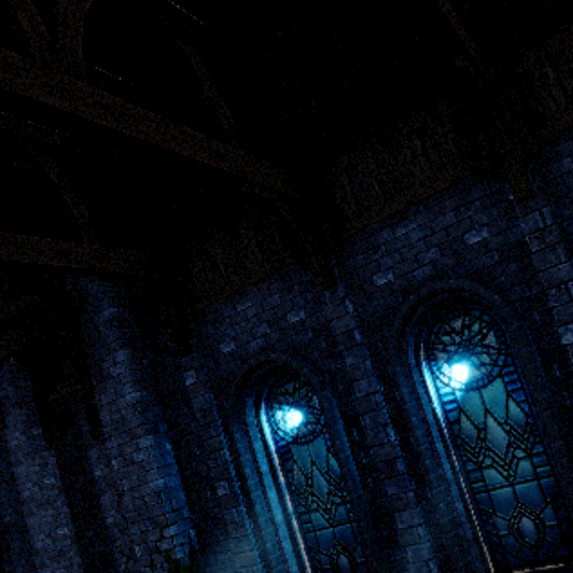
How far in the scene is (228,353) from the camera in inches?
381

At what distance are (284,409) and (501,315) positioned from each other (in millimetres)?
3978

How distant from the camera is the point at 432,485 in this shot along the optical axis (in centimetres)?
728

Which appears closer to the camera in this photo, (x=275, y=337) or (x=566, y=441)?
(x=566, y=441)

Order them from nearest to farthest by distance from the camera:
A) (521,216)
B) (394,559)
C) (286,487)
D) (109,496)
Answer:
(521,216) < (394,559) < (286,487) < (109,496)

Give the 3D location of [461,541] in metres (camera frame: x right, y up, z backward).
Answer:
(2.36, -3.43, -7.21)

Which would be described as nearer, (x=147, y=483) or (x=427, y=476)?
(x=427, y=476)

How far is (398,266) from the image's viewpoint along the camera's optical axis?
26.5 feet

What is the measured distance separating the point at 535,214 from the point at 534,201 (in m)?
0.16

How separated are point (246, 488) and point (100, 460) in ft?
37.0

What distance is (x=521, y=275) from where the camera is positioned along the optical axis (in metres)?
7.12

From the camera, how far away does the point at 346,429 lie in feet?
27.4

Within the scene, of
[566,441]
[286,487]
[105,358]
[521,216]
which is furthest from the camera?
[105,358]

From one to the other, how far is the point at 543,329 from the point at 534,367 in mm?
532

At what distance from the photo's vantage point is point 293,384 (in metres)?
9.39

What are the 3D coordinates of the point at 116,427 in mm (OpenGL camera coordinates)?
(-2921, -2526, -10327)

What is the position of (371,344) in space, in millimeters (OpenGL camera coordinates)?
(1255, -867, -8232)

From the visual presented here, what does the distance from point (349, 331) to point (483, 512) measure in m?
3.18

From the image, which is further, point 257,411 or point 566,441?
point 257,411

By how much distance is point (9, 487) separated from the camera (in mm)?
17847

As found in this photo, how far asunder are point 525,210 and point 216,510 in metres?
6.83

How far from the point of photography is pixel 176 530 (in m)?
9.60

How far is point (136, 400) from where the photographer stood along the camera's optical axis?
10.1 m
